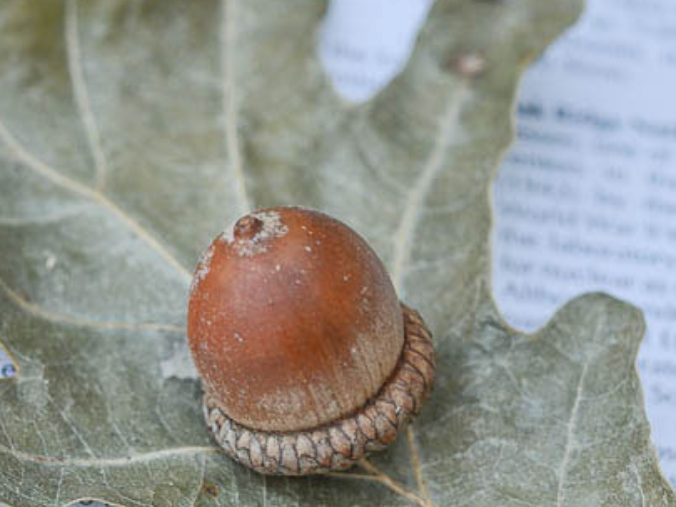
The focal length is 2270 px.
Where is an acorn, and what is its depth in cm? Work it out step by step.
Position in the image: (304, 344)
Edges: (251, 214), (351, 464)
Apparent size = √((351 - 251)² + (464 - 214)²) = 269 px
True size ≈ 2.2 cm
Distance from the camera = focal length · true size / apparent size = 2270 · 2.2 / 269 = 18.6 cm
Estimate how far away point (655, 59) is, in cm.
24.3
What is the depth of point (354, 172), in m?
0.211
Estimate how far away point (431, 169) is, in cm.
21.0
